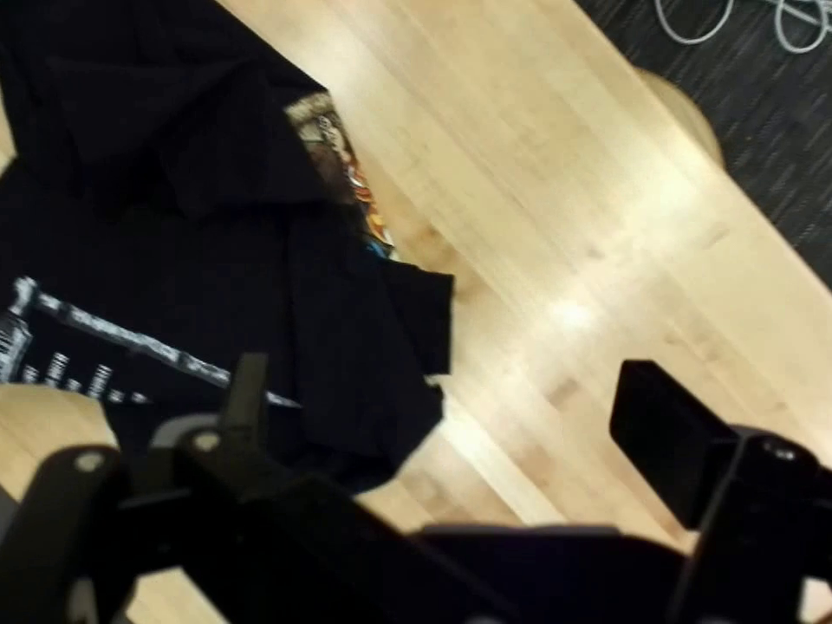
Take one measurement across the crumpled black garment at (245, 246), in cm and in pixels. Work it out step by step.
True span ≈ 35.4 cm
Opposite edges: (1, 176), (452, 306)
Span in the image = sqrt((452 - 1)^2 + (306 - 176)^2) = 469 px
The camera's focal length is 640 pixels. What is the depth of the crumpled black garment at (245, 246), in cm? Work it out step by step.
Distance = focal length * true span / span in the image = 640 * 35.4 / 469 = 48.3 cm
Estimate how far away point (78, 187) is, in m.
0.479
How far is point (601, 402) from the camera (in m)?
0.501
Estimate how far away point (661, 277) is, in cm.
48.5
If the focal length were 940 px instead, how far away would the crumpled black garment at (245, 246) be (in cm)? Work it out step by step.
Distance = focal length * true span / span in the image = 940 * 35.4 / 469 = 71.0 cm
